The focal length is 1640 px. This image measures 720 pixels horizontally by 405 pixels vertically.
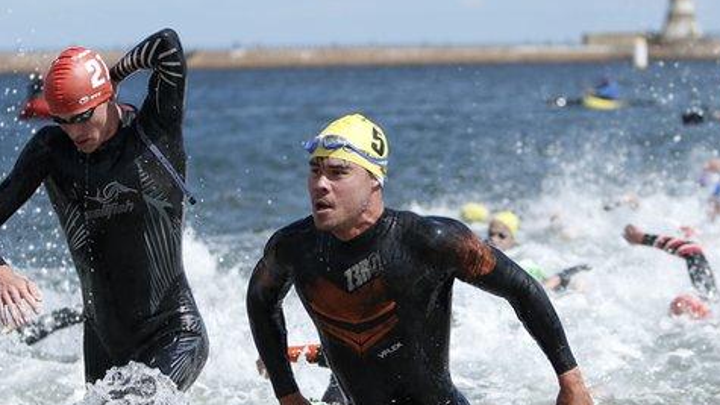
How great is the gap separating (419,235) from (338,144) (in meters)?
0.41

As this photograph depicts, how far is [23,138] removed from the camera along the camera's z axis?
1611 inches

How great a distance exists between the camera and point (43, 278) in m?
16.6

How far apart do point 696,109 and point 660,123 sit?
557 centimetres

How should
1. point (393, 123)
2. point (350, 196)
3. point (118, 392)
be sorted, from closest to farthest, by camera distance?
point (350, 196), point (118, 392), point (393, 123)

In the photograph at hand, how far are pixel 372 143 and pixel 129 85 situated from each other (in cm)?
6476

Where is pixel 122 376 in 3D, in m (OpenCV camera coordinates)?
(-0.98, 0.72, 6.73)

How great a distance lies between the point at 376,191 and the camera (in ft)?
18.9

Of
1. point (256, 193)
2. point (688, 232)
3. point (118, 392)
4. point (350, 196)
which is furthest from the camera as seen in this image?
point (256, 193)

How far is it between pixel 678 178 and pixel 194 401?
19.2m

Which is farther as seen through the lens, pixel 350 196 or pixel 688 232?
pixel 688 232

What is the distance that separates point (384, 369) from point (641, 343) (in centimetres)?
683

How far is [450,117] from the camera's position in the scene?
55177 mm

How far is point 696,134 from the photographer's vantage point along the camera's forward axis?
132 feet

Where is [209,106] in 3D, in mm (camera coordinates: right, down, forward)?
(-6365, -4043, 70130)

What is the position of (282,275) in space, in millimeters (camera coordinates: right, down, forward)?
(-276, 260, 5879)

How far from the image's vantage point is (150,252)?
6810 millimetres

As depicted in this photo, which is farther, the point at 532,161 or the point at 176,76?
the point at 532,161

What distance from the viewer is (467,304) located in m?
13.5

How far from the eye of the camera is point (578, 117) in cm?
5379

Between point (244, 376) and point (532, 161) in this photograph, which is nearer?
point (244, 376)

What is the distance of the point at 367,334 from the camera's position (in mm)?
5747

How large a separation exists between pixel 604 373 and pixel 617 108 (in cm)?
4690
